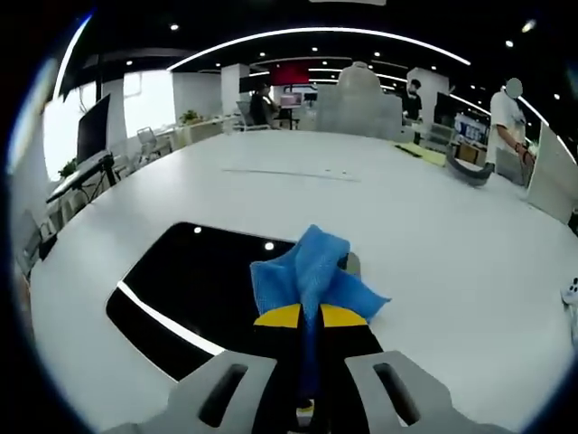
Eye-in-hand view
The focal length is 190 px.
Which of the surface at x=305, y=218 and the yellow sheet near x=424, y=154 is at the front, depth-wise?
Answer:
The surface at x=305, y=218.
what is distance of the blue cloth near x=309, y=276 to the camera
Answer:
~123 mm.
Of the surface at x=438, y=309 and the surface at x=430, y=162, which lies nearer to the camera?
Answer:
The surface at x=438, y=309.
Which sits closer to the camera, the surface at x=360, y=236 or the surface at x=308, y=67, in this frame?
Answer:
The surface at x=360, y=236.
